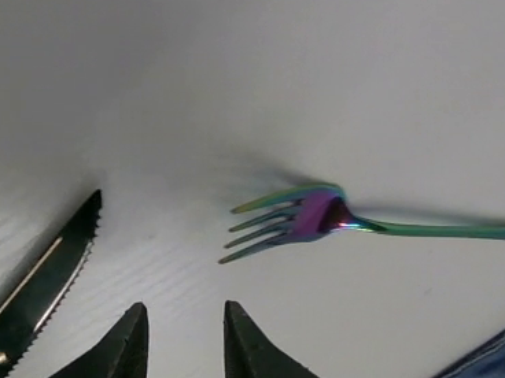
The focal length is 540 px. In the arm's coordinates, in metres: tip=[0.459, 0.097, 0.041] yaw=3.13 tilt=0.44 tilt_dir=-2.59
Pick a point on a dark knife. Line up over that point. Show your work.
Dark knife: pixel (3, 338)
Going straight down, the gripper lands at: (151, 252)
Gap right in the picture ≈ -0.050 m
Gap up in the picture ≈ -0.019 m
Picture right, in the arm's axes = (cos(yaw), sin(yaw)) = (cos(3.13), sin(3.13)) = (-1.000, 0.012)
Picture up, in the arm's axes = (-sin(yaw), cos(yaw)) = (-0.012, -1.000)
Move = gap right * picture right + gap up * picture up = -0.050 * (-1.000, 0.012) + (-0.019) * (-0.012, -1.000) = (0.050, 0.018) m
New position = tip + move = (0.459, 0.097) + (0.050, 0.018) = (0.509, 0.115) m
Length of the move = sqrt(0.050^2 + 0.018^2) = 0.053 m
Lined up before moving (within 0.02 m)? 0.053 >= 0.02, so no
